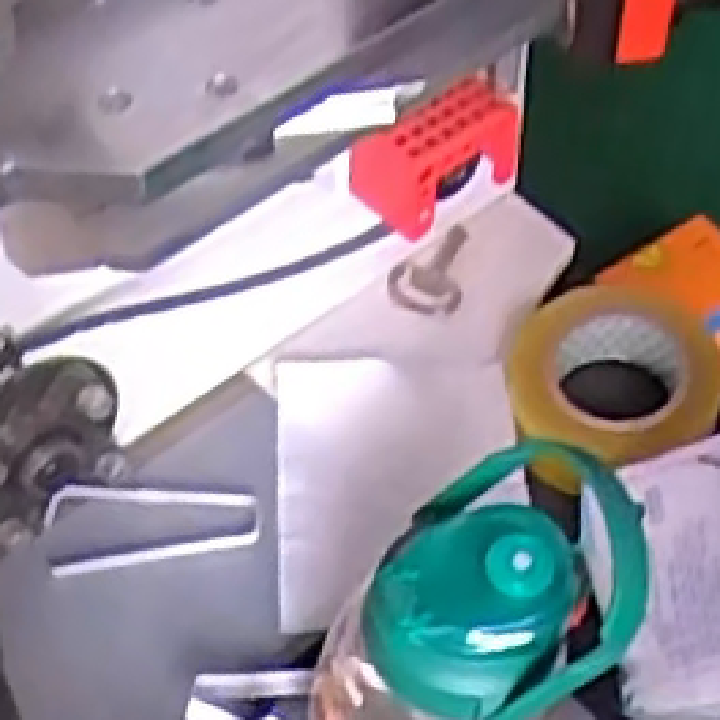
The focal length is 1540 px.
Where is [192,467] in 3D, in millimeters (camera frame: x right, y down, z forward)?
(-95, 61, 876)

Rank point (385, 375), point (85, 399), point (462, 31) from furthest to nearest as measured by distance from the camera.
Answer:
point (385, 375)
point (85, 399)
point (462, 31)

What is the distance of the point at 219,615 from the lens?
0.836 metres

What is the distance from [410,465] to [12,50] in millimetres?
414

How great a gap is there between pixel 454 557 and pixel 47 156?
0.756ft

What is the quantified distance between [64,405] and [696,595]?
34.6 cm

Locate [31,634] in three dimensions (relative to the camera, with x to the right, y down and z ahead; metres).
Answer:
(-0.176, 0.147, 0.834)

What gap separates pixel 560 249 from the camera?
1.071m

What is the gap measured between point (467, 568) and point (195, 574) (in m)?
0.256

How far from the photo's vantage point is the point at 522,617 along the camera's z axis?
635mm

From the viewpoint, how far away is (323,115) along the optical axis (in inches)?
25.40

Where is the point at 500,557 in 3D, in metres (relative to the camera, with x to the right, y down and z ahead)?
(0.059, 0.083, 0.641)

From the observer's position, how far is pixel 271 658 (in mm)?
827

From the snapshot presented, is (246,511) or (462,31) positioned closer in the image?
(462,31)

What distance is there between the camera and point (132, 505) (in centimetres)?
87.4

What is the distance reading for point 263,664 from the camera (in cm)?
82.1

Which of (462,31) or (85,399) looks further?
(85,399)

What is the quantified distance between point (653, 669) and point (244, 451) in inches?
10.28

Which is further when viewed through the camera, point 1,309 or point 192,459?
point 192,459

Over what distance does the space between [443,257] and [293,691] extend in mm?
342

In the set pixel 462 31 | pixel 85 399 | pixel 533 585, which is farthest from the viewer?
pixel 85 399

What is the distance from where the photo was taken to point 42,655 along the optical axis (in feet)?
2.711

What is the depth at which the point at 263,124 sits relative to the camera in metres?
0.617
